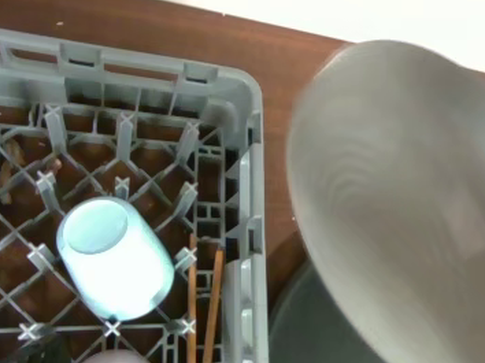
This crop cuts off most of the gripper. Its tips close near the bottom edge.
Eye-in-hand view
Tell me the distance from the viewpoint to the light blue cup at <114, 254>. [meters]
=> around 0.301 m
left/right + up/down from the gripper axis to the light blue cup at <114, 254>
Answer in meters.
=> left by 0.120 m; down by 0.093 m
